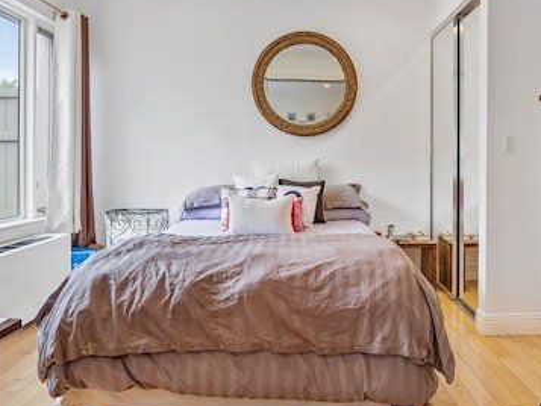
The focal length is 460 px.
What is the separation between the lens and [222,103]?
4053 mm

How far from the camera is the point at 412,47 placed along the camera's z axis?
153 inches

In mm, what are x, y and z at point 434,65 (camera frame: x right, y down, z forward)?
(1465, -1226, 3838)

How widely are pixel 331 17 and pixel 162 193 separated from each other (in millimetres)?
2153

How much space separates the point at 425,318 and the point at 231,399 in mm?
865

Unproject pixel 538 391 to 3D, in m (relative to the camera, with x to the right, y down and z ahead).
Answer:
(1.27, 0.89, 2.08)

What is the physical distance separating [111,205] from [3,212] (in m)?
0.89

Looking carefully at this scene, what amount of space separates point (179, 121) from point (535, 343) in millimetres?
3205

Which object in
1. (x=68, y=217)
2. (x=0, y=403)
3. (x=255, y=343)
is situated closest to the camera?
(x=255, y=343)

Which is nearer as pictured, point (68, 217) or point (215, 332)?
point (215, 332)

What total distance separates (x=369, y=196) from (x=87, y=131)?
2.46 meters

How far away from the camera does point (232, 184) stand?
4.04m

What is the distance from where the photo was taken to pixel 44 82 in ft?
12.4

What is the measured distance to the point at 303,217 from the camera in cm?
335

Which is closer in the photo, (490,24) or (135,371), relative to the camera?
(135,371)

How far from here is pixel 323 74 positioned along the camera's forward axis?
3948 millimetres

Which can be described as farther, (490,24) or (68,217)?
(68,217)

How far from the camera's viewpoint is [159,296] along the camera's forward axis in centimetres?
196

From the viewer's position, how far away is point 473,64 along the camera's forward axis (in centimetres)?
313

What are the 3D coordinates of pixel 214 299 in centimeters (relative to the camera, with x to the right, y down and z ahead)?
(-22, 39, 194)

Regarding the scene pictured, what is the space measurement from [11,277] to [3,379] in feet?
2.19

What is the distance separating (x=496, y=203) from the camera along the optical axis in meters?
2.71

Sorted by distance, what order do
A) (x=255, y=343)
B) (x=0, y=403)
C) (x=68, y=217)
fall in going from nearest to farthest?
(x=255, y=343) < (x=0, y=403) < (x=68, y=217)
